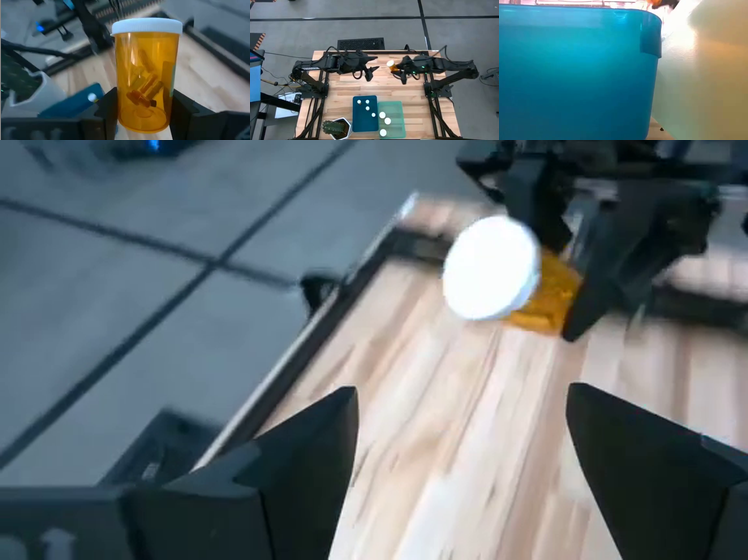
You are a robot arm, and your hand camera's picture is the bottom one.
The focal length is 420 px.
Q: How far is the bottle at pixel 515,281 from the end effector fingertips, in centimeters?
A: Roughly 7.5 centimeters.
